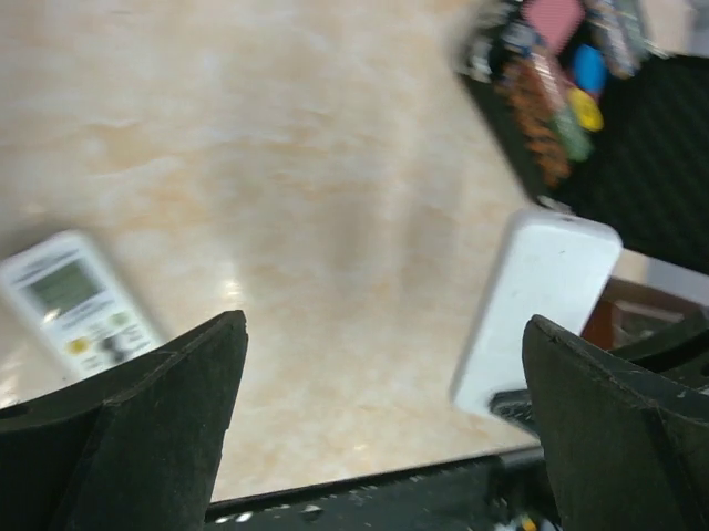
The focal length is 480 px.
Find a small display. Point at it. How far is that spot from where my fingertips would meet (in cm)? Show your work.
Where the fingertips would meet: at (380, 327), depth ≈ 14.9 cm
Small display: at (63, 288), depth ≈ 26.3 cm
Forward = object depth - fingertip depth = 26.3 - 14.9 = 11.4 cm
Right of the fingertips ≈ -17.5 cm
Down from the fingertips ≈ -0.7 cm
Total distance = √(forward² + right² + down²) = √(11.4² + (-17.5)² + (-0.7)²) = 20.9 cm
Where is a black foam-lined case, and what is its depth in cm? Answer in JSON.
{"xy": [696, 174], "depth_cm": 53.4}
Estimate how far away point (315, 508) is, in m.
0.414
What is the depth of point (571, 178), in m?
0.543
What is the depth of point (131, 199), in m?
0.299
